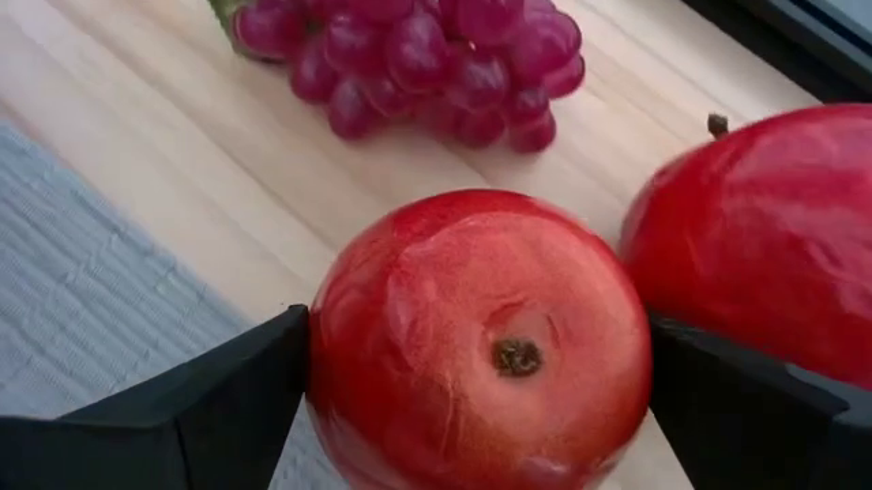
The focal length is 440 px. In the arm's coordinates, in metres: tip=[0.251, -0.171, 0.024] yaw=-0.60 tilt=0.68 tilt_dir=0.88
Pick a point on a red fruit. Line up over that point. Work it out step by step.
Red fruit: at (480, 381)
Where the gripper would land: (475, 322)
Error right in the image ≈ -0.005 m
Error up in the image ≈ -0.014 m
Image right, in the arm's axes = (cos(yaw), sin(yaw)) = (cos(-0.60), sin(-0.60)) = (0.825, -0.565)
Image up, in the arm's axes = (-sin(yaw), cos(yaw)) = (0.565, 0.825)
Move = error right × image right + error up × image up = -0.005 × (0.825, -0.565) + (-0.014) × (0.565, 0.825) = (-0.012, -0.009) m
Goal = tip + move = (0.251, -0.171) + (-0.012, -0.009) = (0.239, -0.180) m
Distance to move = √((-0.012)² + (-0.009)²) = 0.015 m
Lined up to begin with (within 0.02 m)? 0.015 < 0.02, so yes
